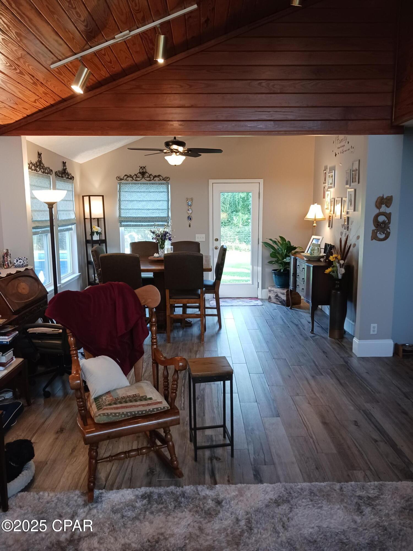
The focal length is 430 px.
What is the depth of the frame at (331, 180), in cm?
640.6
